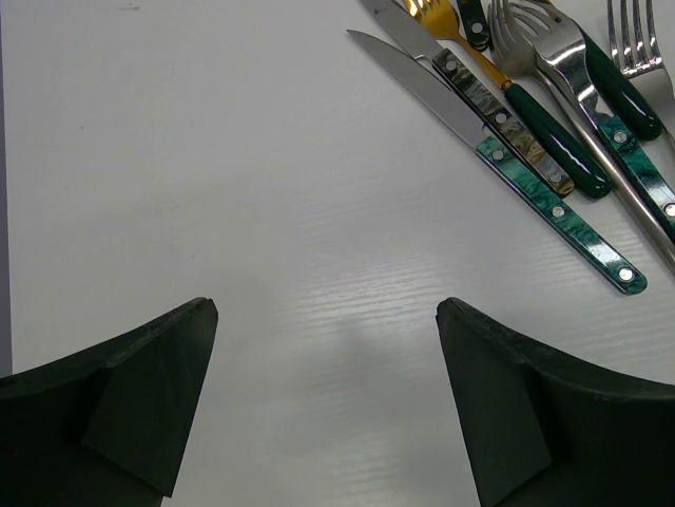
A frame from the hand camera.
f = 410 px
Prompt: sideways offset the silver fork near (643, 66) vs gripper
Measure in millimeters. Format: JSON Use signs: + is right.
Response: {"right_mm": 172}

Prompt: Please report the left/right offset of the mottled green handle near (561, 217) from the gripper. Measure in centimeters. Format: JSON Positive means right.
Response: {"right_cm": 12.7}

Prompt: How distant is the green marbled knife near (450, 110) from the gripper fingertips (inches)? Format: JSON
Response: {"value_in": 6.4}

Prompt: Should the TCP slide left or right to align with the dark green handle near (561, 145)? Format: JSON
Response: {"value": "right"}

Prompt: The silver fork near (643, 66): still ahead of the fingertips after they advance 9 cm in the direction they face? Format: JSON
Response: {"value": true}

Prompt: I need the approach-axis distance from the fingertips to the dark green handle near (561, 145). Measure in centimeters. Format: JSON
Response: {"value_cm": 10.9}

